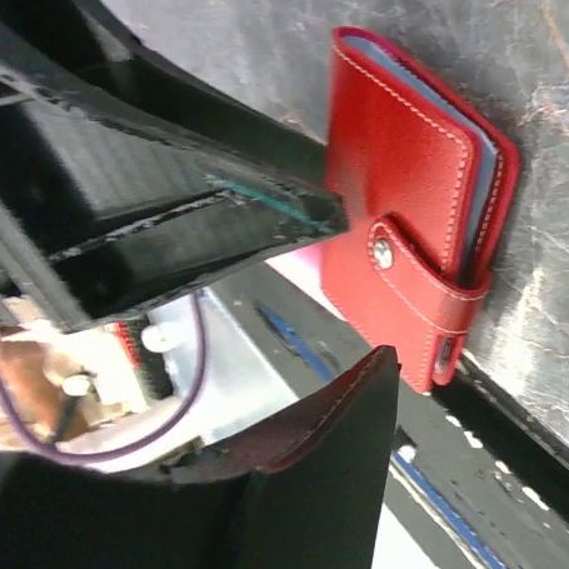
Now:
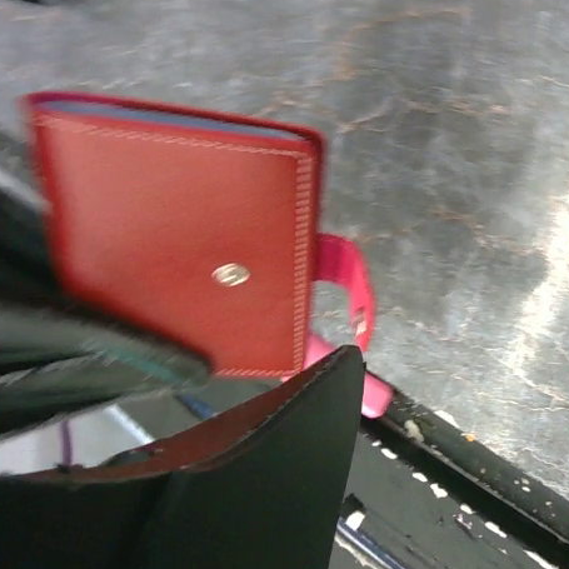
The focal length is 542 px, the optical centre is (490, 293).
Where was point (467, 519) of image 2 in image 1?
[504, 479]
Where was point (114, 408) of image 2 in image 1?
[230, 317]
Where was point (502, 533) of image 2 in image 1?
[541, 503]
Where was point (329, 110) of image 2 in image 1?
out of view
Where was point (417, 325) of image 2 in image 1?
hidden
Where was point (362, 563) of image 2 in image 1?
[415, 499]
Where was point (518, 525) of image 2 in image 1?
[563, 496]
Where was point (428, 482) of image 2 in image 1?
[462, 427]
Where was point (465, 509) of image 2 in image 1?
[502, 467]
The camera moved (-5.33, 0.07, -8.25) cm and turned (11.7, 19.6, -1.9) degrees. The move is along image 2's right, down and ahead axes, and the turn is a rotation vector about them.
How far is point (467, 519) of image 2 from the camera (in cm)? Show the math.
Same point in image 1: (504, 479)
Lens distortion: small
With the camera's turn undone = (504, 479) rotated by (-11.7, -19.6, 1.9) degrees = (294, 628)
Parallax in x = 294 − 467 = -173 px
Pixels from centre = 294 − 490 = -196 px
Depth = (focal length × move right − pixels from centre × move ahead) ÷ parallax = (542 × (-5.33) − (-196) × (-8.25)) ÷ (-173) = (-2888.86 − 1617) ÷ (-173) = -4505.86 ÷ (-173) = 26.0 cm
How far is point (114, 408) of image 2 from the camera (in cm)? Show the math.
Same point in image 1: (230, 317)
Lens distortion: small
With the camera's turn undone = (230, 317) rotated by (-11.7, -19.6, 1.9) degrees = (-76, 440)
Parallax in x = -76 − 114 = -190 px
Pixels from centre = -76 − 490 = -566 px
Depth = (focal length × move right − pixels from centre × move ahead) ÷ parallax = (542 × (-5.33) − (-566) × (-8.25)) ÷ (-190) = (-2888.86 − 4669.5) ÷ (-190) = -7558.36 ÷ (-190) = 39.8 cm
